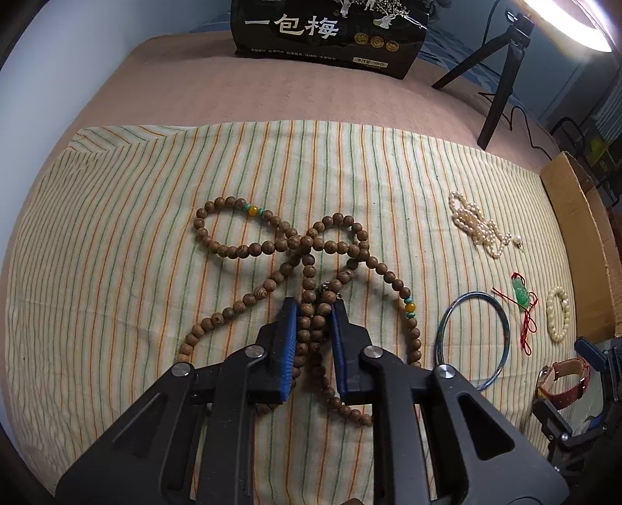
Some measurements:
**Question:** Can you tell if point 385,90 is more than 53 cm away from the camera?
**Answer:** No.

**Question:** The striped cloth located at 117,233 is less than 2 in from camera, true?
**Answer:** No.

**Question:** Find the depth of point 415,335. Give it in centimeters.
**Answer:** 11.8 cm.

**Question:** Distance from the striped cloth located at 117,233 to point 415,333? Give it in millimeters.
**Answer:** 194 mm.

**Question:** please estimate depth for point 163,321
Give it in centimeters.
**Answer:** 10.7 cm.

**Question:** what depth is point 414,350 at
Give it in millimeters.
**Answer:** 116 mm.

